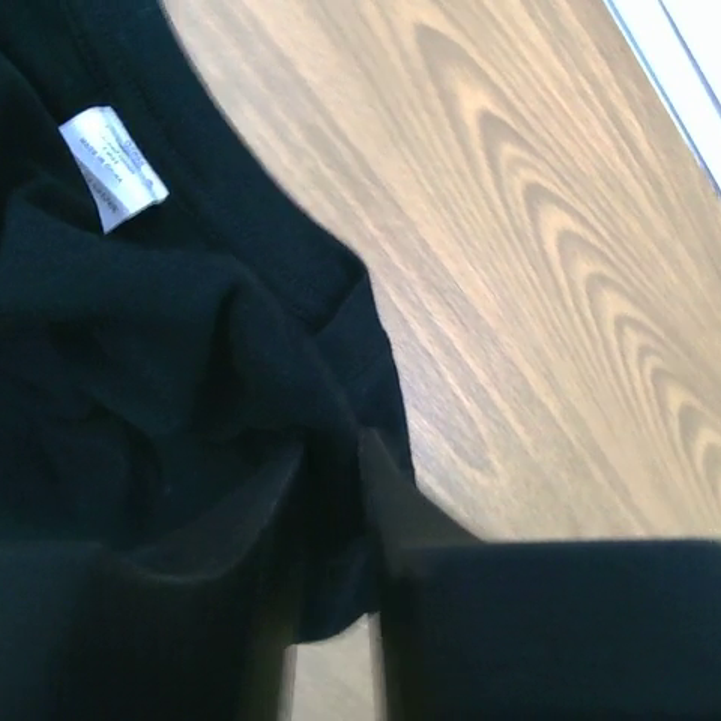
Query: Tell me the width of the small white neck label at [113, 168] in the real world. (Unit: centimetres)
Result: 1.7 centimetres.
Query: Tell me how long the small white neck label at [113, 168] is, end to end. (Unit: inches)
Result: 1.2 inches.
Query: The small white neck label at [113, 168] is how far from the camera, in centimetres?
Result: 16.6 centimetres.
